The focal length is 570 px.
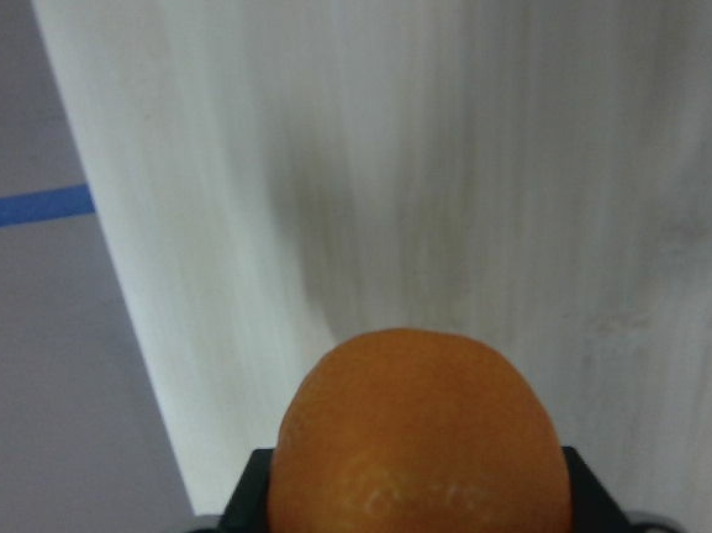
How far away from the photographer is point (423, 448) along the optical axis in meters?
0.113

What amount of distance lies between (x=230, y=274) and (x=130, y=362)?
0.062m

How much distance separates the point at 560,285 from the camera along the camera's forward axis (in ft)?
0.590

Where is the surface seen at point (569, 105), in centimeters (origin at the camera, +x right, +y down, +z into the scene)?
(5.9, -4.4, 15.7)

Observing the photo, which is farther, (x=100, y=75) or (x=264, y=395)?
(x=264, y=395)

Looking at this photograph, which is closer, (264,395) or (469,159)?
(469,159)

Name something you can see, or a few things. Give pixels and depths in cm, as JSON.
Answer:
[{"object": "board", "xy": [522, 157], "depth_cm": 16.4}, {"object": "orange", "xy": [422, 444], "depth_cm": 11.4}]

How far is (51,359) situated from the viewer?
219 millimetres

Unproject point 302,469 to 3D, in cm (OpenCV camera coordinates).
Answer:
(-1.1, 4.2, 11.9)

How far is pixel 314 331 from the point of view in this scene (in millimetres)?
194

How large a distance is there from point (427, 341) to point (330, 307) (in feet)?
0.188

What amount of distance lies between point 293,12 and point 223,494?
183mm

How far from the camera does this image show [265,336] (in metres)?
0.197

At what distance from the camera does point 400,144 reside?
165mm

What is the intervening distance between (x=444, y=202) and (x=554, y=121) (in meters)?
0.038

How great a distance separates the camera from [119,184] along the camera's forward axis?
0.178 m

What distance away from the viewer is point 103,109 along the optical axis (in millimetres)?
169

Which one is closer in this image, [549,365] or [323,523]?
[323,523]
